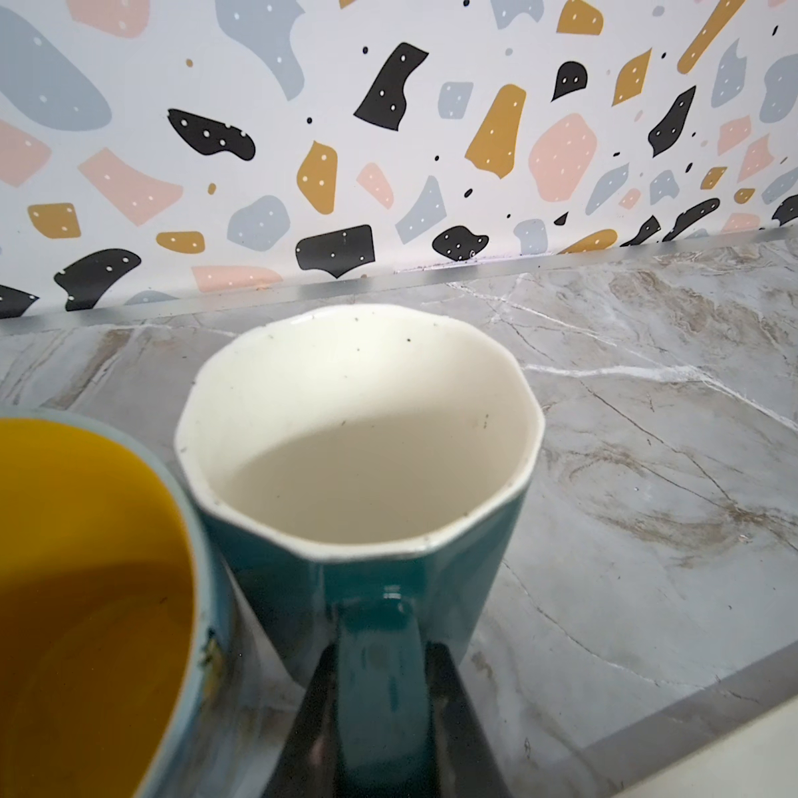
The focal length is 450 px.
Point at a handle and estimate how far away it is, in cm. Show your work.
Pixel: (382, 702)
Edges: (336, 700), (428, 694)
Span in the image = sqrt((428 - 336)^2 + (700 - 694)^2) = 92 px
Real span: about 1.5 cm
Distance = focal length * real span / span in the image = 450 * 1.5 / 92 = 7.3 cm
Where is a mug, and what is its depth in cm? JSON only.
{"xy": [4, 636], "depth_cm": 13.5}
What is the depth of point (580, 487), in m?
0.24
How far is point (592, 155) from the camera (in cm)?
33.6
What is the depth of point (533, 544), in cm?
22.0
